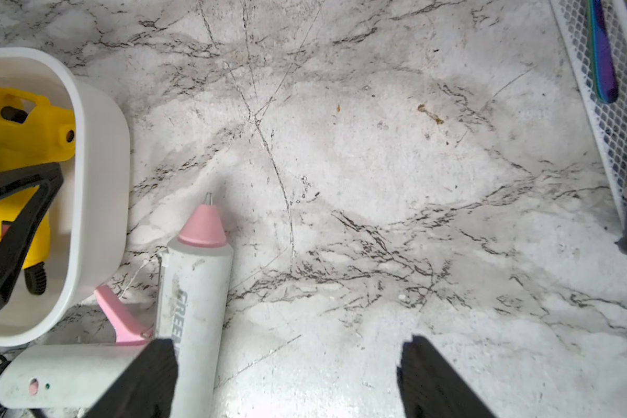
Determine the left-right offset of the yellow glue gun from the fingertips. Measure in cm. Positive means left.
17.2
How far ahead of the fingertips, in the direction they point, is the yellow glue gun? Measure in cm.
15.2
